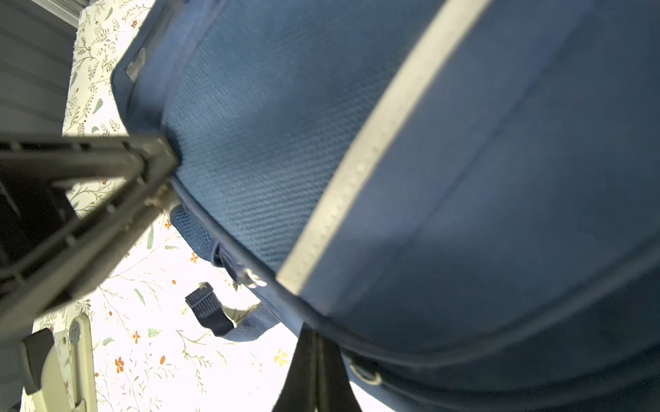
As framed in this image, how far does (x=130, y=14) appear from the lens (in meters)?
0.397

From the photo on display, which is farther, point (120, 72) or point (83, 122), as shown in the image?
point (83, 122)

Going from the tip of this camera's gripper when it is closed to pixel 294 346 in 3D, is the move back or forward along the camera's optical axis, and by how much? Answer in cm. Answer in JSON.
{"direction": "forward", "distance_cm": 12.1}

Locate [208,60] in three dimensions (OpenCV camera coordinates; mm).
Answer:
(-44, -52, 93)

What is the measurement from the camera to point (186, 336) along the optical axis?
26.5 centimetres

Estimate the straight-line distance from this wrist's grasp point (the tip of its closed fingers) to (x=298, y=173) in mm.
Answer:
62

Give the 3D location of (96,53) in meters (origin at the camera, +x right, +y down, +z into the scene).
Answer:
(-0.409, -0.254, 0.426)

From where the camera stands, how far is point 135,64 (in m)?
0.140

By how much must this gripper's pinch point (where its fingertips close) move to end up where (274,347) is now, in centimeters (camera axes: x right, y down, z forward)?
(-4.2, 8.2, 12.8)

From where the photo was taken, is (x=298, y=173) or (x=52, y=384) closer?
(x=298, y=173)

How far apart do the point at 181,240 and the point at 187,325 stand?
9.3 cm

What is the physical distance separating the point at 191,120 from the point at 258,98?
0.037 m

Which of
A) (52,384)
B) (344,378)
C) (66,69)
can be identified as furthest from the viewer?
(66,69)

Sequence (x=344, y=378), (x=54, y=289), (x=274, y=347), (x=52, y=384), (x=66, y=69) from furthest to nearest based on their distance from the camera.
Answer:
(x=66, y=69) > (x=52, y=384) > (x=274, y=347) > (x=54, y=289) > (x=344, y=378)

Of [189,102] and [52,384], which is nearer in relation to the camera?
[189,102]

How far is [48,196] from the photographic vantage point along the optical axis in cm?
10.9

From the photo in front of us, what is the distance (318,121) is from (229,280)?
0.230 meters

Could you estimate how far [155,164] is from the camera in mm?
98

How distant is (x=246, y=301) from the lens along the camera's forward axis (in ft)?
0.786

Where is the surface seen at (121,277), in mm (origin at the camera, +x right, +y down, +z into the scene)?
(-274, 101, 322)

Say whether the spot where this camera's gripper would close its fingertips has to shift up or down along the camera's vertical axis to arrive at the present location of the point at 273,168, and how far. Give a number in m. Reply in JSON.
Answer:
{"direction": "up", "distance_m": 0.060}

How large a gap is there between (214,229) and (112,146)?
5.1 cm

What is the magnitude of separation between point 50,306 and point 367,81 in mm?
151

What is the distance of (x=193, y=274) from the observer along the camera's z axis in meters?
0.273

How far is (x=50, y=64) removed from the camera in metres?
0.464

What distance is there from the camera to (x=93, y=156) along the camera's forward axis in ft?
0.306
